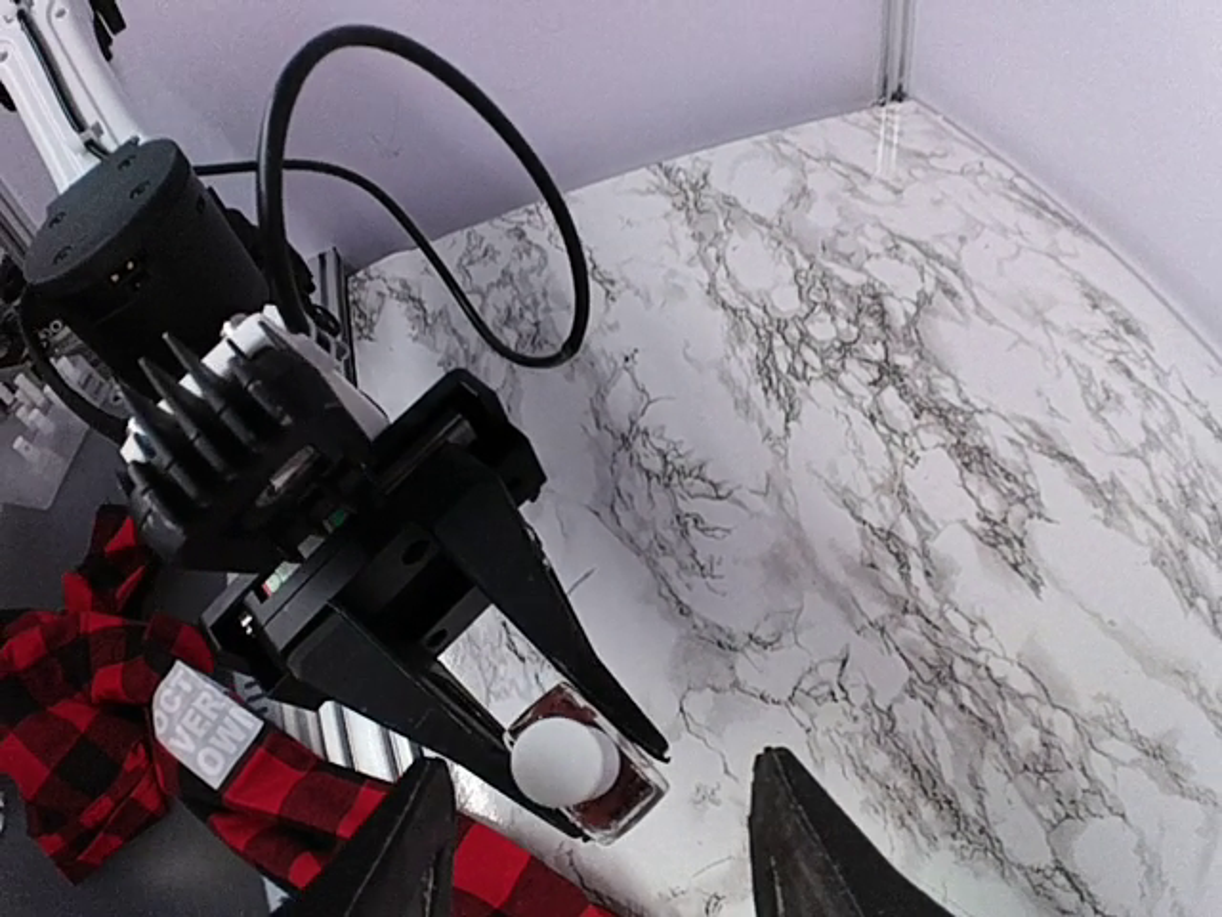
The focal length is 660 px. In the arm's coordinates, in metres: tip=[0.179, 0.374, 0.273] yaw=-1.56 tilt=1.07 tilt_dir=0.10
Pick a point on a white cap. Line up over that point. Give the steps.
White cap: pixel (566, 763)
Where the gripper would land: (631, 805)
Gap right in the image: about -0.007 m
Gap up in the image: about 0.005 m
Image right, in the arm's axes = (cos(yaw), sin(yaw)) = (cos(-1.56), sin(-1.56)) = (0.011, -1.000)
Image up, in the arm's axes = (-sin(yaw), cos(yaw)) = (1.000, 0.011)
Move = gap right * image right + gap up * image up = -0.007 * (0.011, -1.000) + 0.005 * (1.000, 0.011) = (0.005, 0.007) m
Goal = tip + move = (0.179, 0.374) + (0.005, 0.007) = (0.184, 0.381) m
Length of the move = sqrt(0.005^2 + 0.007^2) = 0.009 m
Already lined up (within 0.02 m)? 0.009 < 0.02, so yes
